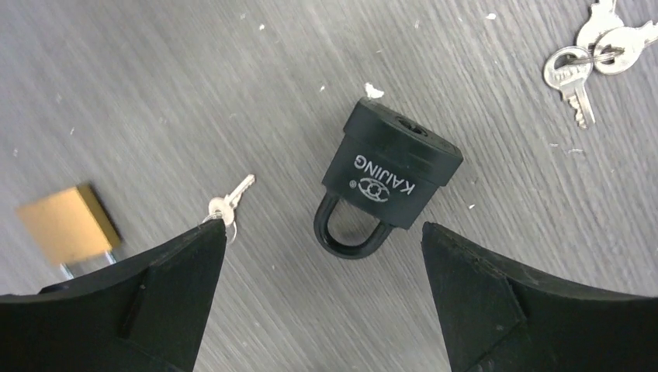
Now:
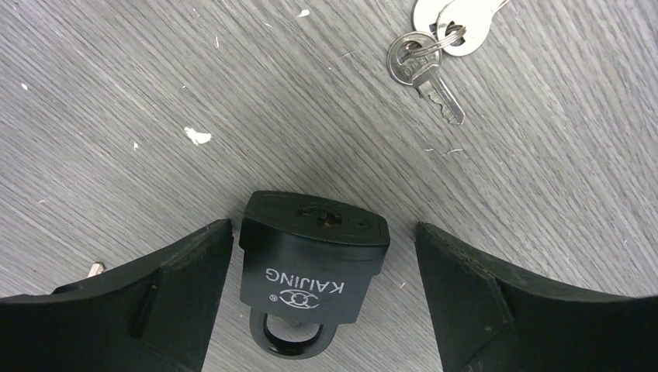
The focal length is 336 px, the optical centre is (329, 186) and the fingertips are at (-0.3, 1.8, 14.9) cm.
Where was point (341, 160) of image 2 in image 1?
[478, 137]
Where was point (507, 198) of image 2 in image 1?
[609, 202]
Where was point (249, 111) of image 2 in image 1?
[421, 81]
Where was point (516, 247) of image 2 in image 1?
[604, 249]
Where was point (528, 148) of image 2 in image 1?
[641, 162]
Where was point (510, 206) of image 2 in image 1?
[610, 210]
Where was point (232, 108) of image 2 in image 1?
[408, 76]
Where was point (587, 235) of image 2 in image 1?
out of view
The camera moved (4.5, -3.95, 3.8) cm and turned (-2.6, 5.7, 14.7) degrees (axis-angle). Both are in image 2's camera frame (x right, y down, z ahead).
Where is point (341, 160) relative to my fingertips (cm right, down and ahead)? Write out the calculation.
Match in image 1: (478, 137)
Lens distortion: small
With the camera's turn undone = (478, 137) rotated by (2.6, -5.7, -14.7) degrees = (423, 92)
Parallax in x = 423 − 341 = 82 px
Pixels from centre = 423 − 329 = 94 px
Depth = (focal length × move right − pixels from centre × move ahead) ÷ parallax = (336 × 4.5 − 94 × 3.8) ÷ 82 = (1512 − 357.2) ÷ 82 = 1154.8 ÷ 82 = 14.1 cm
Right of the camera = (x − centre x) × depth ÷ focal length = (341 − 329) × 14.1 ÷ 336 = 0.5 cm
Down from the camera = (y − centre y) × depth ÷ focal length = (160 − 186) × 14.1 ÷ 336 = -1.1 cm
Offset = (right, down, depth) − fingertips = (0.5, -1.1, 14.1) − (-0.3, 1.8, 14.9) = (0.8, -2.9, -0.8) cm
If I closed now, would that point be between the fingertips? no
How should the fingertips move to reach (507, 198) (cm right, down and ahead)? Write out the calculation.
Match in image 1: (609, 202)
Lens distortion: small
With the camera's turn undone = (609, 202) rotated by (2.6, -5.7, -14.7) degrees = (551, 124)
Parallax in y = 124 − 198 = -74 px
Pixels from centre = 124 − 186 = -62 px
Depth = (focal length × move down − pixels from centre × move ahead) ÷ parallax = (336 × (-3.95) − (-62) × 3.8) ÷ (-74) = (-1327.2 − (-235.6)) ÷ (-74) = -1091.6 ÷ (-74) = 14.8 cm
Right of the camera = (x − centre x) × depth ÷ focal length = (507 − 329) × 14.8 ÷ 336 = 7.8 cm
Down from the camera = (y − centre y) × depth ÷ focal length = (198 − 186) × 14.8 ÷ 336 = 0.5 cm
Offset = (right, down, depth) − fingertips = (7.8, 0.5, 14.8) − (-0.3, 1.8, 14.9) = (8.1, -1.3, -0.1) cm
If I closed now, would that point be between the fingertips? no
